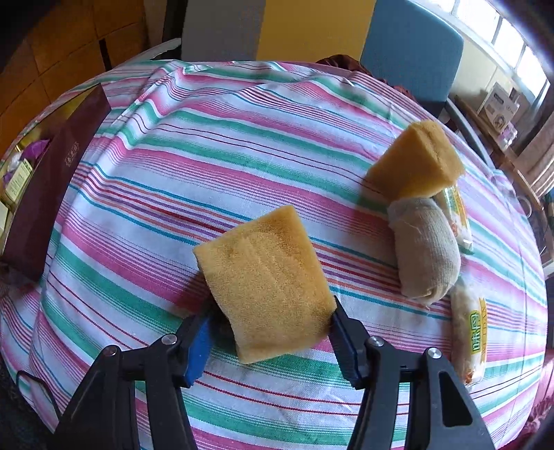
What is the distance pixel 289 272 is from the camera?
99 millimetres

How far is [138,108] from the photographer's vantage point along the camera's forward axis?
0.181 metres

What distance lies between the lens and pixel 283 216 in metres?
0.107

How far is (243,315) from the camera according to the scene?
0.090 metres

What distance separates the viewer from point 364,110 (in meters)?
0.234

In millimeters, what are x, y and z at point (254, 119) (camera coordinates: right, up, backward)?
(-19, 127, -196)

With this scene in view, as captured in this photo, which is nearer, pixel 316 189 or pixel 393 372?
pixel 393 372

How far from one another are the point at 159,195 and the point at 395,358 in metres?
0.177

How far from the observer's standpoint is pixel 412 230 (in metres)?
0.123

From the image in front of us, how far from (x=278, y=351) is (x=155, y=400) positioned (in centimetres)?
6.3

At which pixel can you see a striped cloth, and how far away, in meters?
(242, 145), 0.177 meters

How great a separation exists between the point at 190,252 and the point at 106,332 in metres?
0.083

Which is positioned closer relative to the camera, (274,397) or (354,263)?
(274,397)

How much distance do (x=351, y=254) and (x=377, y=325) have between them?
0.176 feet

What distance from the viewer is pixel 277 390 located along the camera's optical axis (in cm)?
10.0

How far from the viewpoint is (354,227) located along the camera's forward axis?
6.04 inches

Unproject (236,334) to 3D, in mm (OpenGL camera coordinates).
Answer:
(-16, -42, -88)

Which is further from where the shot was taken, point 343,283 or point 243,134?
point 243,134
